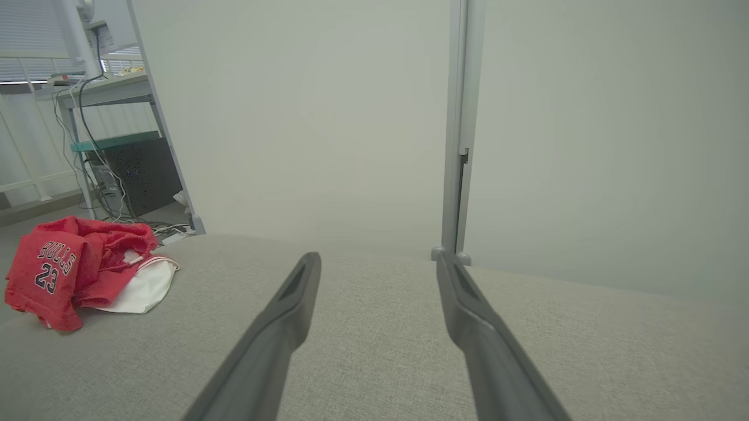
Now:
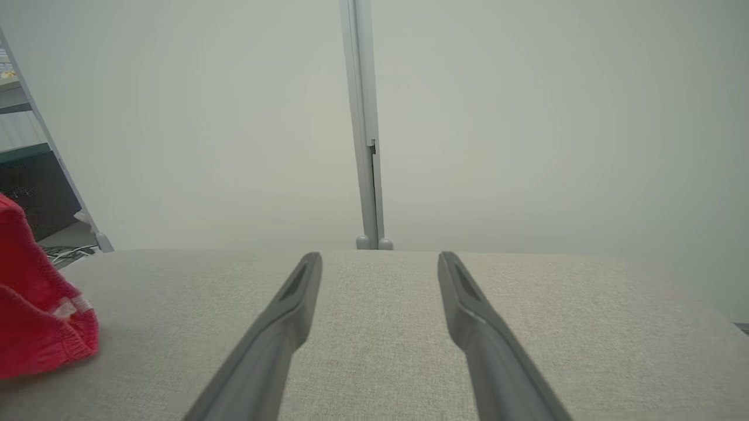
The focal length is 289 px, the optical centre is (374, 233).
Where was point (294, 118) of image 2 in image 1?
[387, 123]
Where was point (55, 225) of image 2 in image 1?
[157, 202]
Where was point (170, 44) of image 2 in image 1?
[280, 47]
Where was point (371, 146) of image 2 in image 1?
[463, 155]
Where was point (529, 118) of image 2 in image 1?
[657, 137]
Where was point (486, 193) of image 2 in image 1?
[591, 216]
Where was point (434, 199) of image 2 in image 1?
[527, 217]
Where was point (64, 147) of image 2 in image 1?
[177, 137]
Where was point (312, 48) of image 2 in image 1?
[415, 53]
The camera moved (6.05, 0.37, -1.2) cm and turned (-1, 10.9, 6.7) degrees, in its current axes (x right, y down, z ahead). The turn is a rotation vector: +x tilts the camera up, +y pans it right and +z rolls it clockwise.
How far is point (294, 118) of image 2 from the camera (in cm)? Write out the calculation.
Match in image 1: (387, 123)
Lens distortion: small
With the camera's turn undone = (387, 123) rotated by (1, -10.9, -6.7) degrees = (318, 118)
Disparity in x = 318 - 294 = 24 px
Pixels from centre = 318 - 374 = -56 px
Depth = (focal length * move right - pixels from centre * move ahead) / disparity = (289 * 6.05 - (-56) * (-1.2)) / 24 = (1748.45 - 67.2) / 24 = 1681.25 / 24 = 70.1 cm
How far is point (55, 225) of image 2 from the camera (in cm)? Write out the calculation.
Match in image 1: (157, 202)
Lens distortion: too large to triangulate
Estimated depth ≈ 172.4 cm
